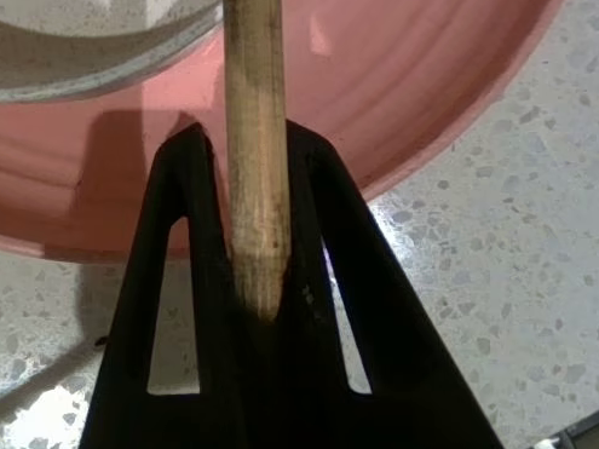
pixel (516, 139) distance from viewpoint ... 19.9 cm
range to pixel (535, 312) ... 20.2 cm
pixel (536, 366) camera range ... 20.3 cm
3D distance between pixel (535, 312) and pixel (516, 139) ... 4.2 cm
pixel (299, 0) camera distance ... 18.7 cm
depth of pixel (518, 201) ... 19.9 cm
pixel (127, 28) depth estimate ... 18.1 cm
